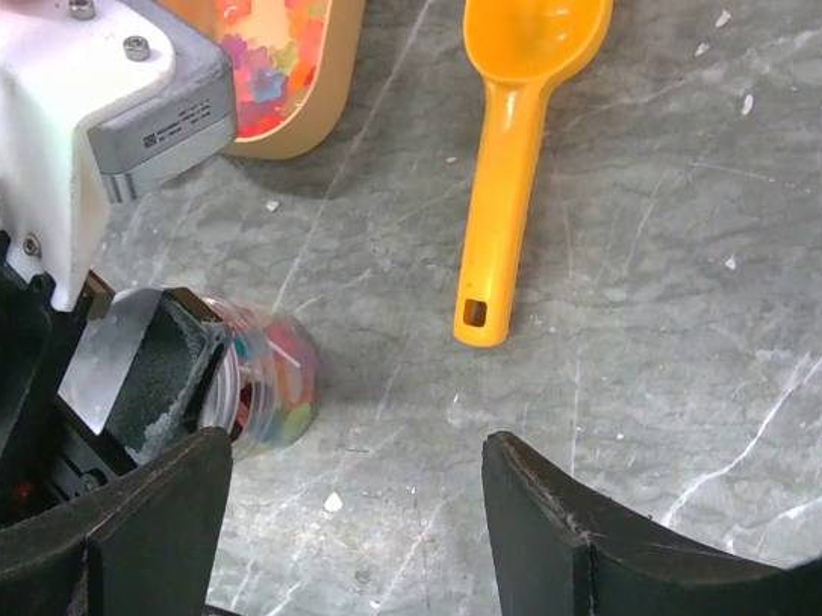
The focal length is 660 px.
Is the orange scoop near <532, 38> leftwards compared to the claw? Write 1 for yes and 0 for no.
0

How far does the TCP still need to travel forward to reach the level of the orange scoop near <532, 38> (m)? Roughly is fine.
0.19 m.

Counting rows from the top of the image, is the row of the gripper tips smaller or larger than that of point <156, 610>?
Smaller.

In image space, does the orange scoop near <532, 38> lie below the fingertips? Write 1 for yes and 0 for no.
0.

